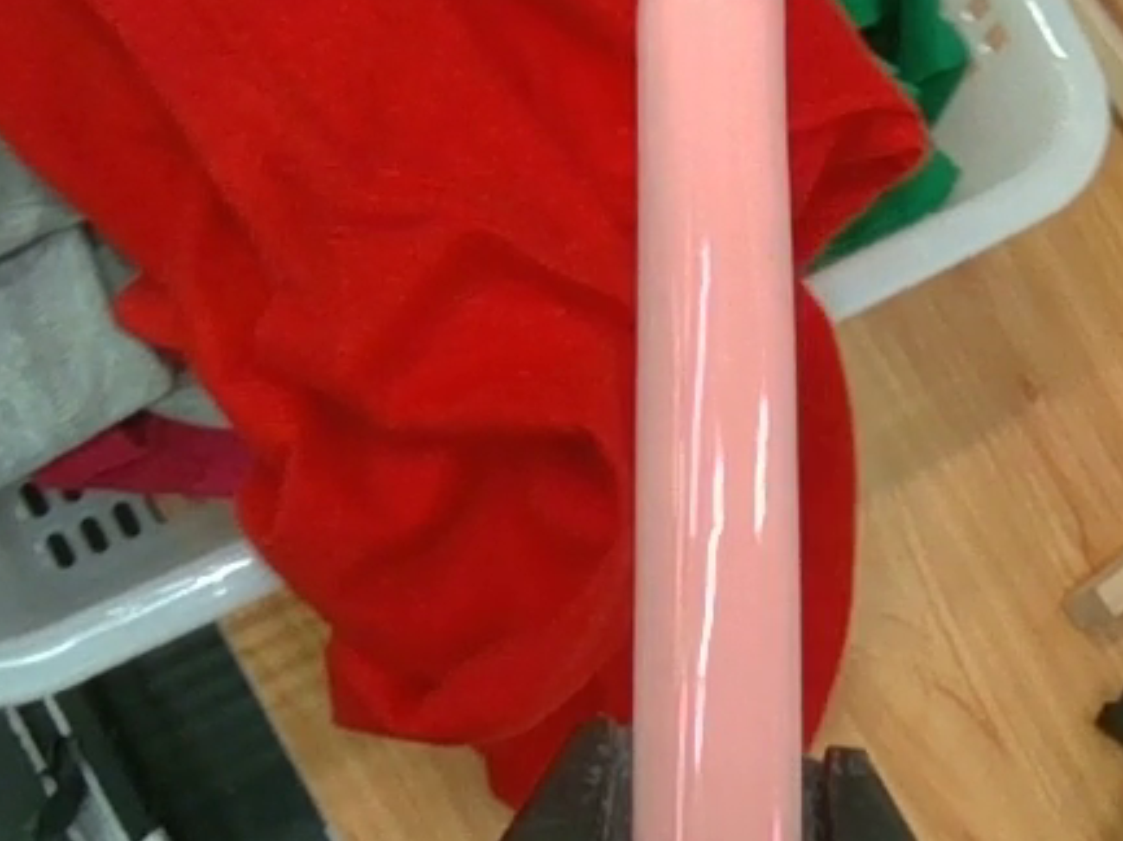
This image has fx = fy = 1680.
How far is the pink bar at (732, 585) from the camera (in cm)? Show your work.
True size ≈ 1.1 cm
Opposite edges: (637, 583), (800, 587)
Size in pixels = √((800 − 637)² + (587 − 583)²) = 163 px
Distance from the camera = focal length × true size ÷ size in pixels = 1680 × 1.1 ÷ 163 = 11.3 cm
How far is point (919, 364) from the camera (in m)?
0.54
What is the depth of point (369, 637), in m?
0.36
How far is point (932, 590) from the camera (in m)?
0.52
